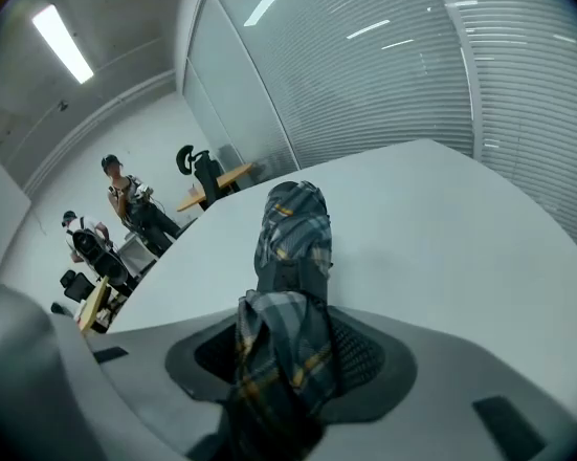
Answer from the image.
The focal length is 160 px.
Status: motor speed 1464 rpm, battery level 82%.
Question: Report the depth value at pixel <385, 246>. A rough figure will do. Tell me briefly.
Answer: Somewhere near 7 inches.

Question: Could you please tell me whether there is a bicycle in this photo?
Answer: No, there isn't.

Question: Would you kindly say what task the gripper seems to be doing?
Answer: Handling a plaid fabric item at a white table.

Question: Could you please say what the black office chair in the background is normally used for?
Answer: Sitting on.

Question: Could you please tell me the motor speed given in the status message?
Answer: The motor speed is 1464 rpm.

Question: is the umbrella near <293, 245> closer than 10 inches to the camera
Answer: yep

